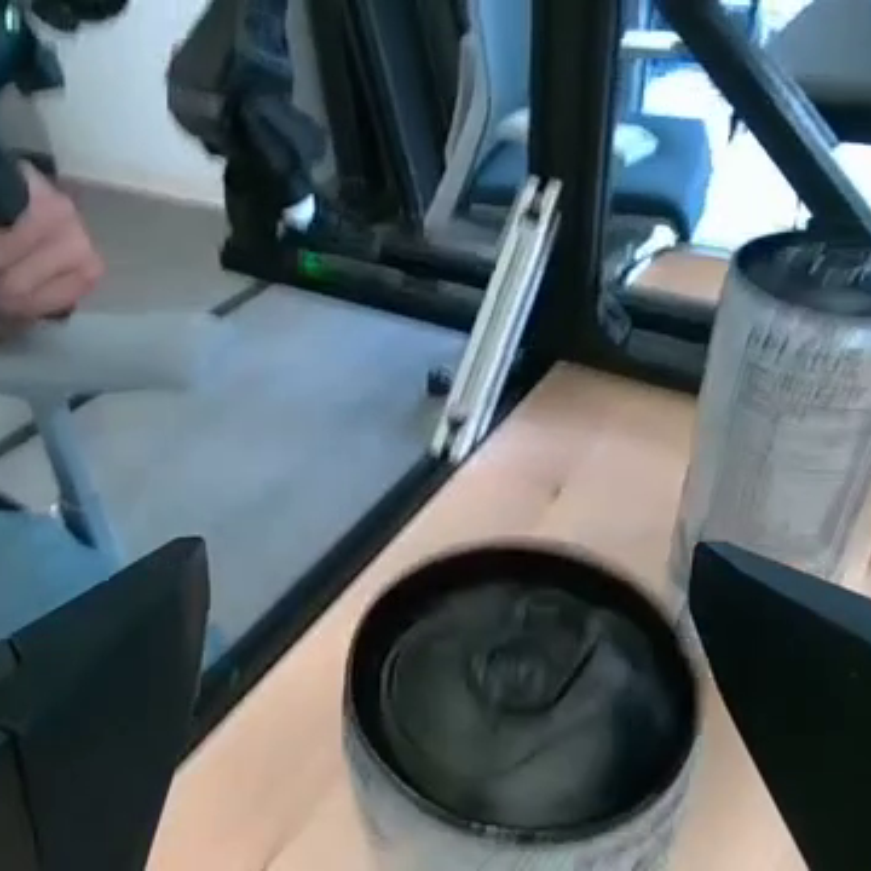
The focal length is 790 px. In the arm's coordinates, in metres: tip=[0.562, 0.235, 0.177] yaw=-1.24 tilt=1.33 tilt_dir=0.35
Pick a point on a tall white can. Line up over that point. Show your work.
Tall white can: pixel (833, 306)
Spot straight below the gripper: (473, 665)
Error right in the image ≈ 0.101 m
Error up in the image ≈ 0.107 m
Image right, in the arm's axes = (cos(yaw), sin(yaw)) = (cos(-1.24), sin(-1.24)) = (0.325, -0.946)
Image up, in the arm's axes = (-sin(yaw), cos(yaw)) = (0.946, 0.325)
Move = error right × image right + error up × image up = 0.101 × (0.325, -0.946) + 0.107 × (0.946, 0.325) = (0.134, -0.061) m
New position = tip + move = (0.562, 0.235) + (0.134, -0.061) = (0.696, 0.174) m
Length of the move = √(0.134² + (-0.061)²) = 0.147 m
Lined up already (within 0.02 m)? 0.147 ≥ 0.02, so no
